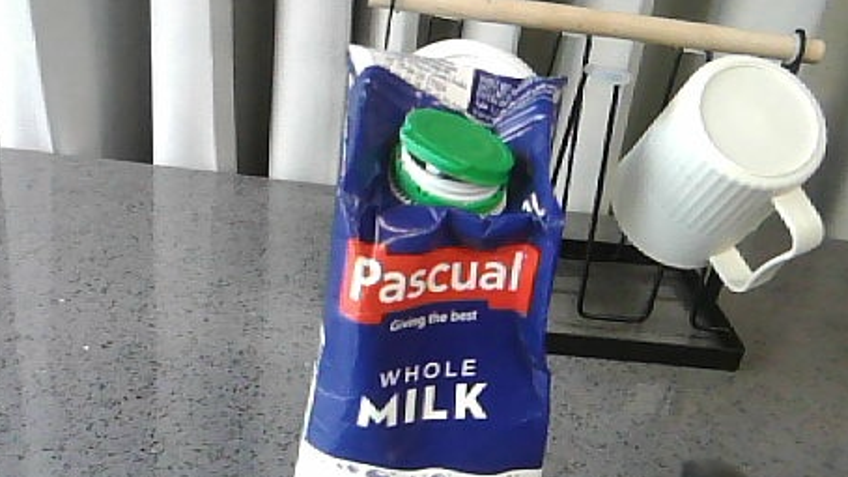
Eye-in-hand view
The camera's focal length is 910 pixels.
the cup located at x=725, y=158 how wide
approximately 0.100m
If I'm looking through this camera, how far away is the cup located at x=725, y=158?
approximately 0.434m
